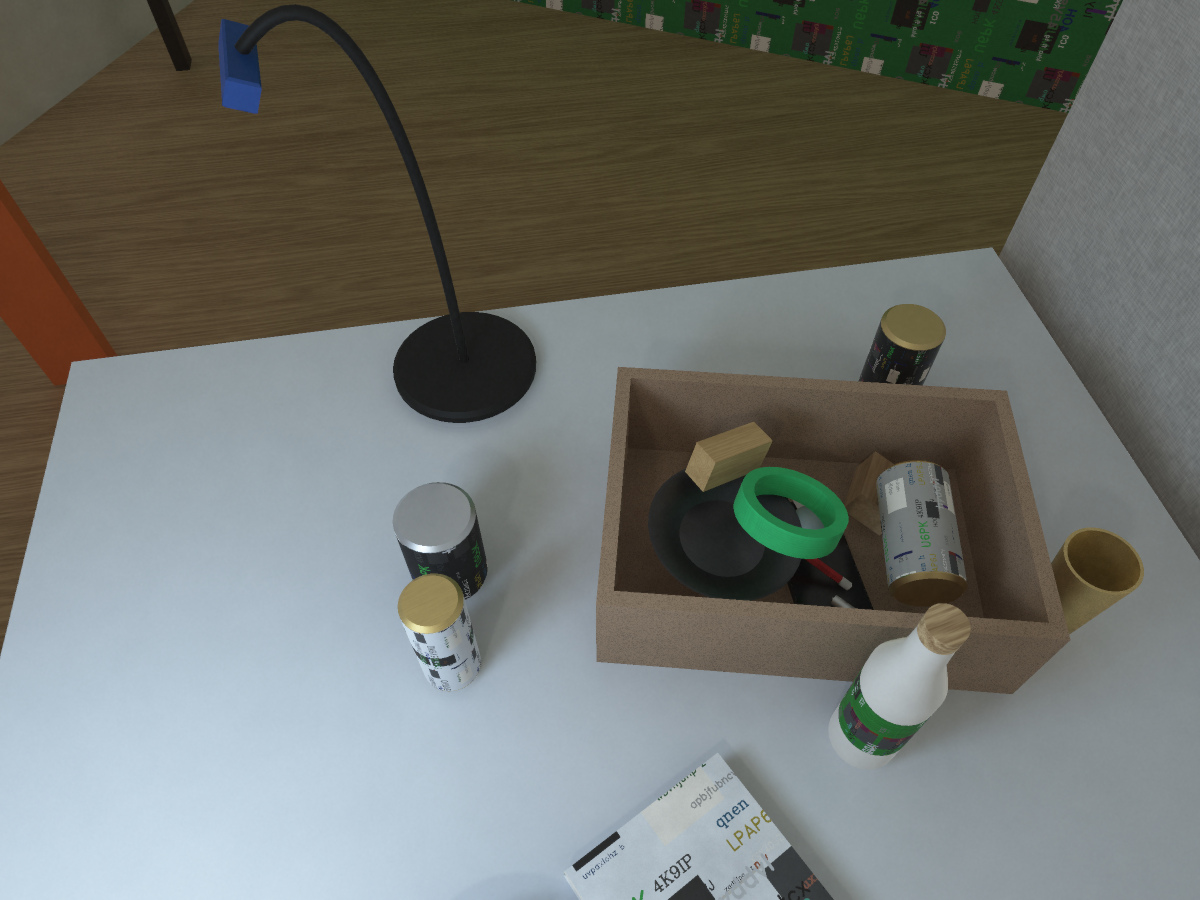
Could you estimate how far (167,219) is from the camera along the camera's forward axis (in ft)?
7.979

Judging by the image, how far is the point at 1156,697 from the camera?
2.576 ft

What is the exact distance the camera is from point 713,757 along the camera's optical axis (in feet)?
2.395

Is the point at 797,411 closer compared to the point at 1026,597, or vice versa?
the point at 1026,597

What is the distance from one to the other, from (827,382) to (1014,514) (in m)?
0.207

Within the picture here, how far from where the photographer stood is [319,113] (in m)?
2.735

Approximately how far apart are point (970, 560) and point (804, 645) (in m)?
0.239

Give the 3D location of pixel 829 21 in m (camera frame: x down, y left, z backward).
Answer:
(-1.385, -0.742, -2.795)

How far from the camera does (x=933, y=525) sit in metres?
0.765

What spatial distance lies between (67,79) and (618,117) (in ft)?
5.824

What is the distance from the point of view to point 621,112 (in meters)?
2.739

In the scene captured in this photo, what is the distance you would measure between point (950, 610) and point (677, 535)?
10.78 inches

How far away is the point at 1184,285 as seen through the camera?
872mm

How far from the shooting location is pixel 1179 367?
89.3cm

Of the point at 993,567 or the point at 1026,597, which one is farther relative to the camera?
the point at 993,567

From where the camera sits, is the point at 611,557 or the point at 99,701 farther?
the point at 99,701

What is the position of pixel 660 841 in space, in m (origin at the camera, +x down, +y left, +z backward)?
(0.313, -0.048, -0.691)

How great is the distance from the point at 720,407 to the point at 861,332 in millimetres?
282

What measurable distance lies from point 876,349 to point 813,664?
0.346m

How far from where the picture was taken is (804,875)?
67.7 centimetres

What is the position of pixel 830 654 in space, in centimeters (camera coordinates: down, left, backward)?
(17.7, -20.0, -74.9)
